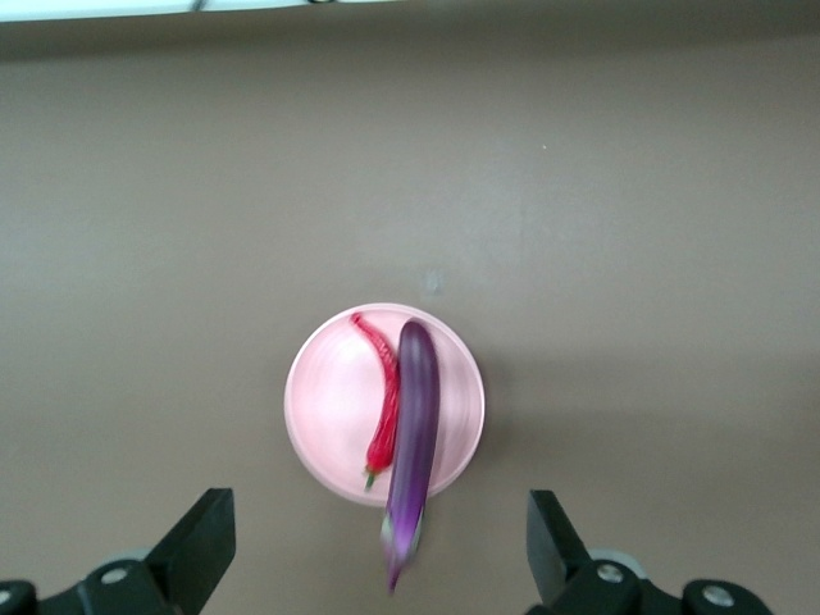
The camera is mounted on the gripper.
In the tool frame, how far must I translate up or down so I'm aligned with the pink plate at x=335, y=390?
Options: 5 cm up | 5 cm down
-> 5 cm down
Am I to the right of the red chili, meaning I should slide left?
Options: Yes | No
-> Yes
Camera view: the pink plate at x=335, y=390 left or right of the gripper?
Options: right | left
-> left
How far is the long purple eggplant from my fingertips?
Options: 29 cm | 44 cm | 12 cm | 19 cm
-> 29 cm
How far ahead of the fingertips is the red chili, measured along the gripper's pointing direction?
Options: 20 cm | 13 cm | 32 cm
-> 32 cm
